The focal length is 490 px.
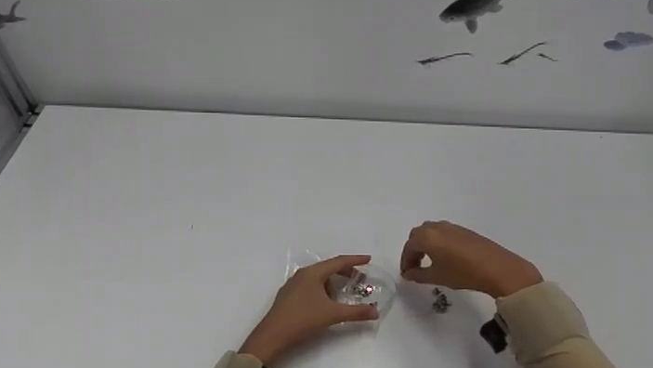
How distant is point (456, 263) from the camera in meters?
0.474

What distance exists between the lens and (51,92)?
83.2cm

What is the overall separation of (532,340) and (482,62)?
0.458 m

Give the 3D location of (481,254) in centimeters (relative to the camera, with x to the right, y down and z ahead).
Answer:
(15.0, 6.8, 47.0)

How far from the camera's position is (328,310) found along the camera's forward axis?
517 millimetres

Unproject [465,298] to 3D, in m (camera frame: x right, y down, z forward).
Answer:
(0.167, 0.138, 0.581)

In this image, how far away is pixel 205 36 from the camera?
0.744m

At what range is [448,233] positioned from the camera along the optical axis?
498mm

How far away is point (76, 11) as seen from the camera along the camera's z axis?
736mm

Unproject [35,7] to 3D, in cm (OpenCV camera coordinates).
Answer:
(-42.2, -25.4, 74.0)

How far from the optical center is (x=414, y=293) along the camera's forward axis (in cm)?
58.5

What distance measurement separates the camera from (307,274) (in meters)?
0.539

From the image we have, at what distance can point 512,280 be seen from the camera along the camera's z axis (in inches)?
17.48
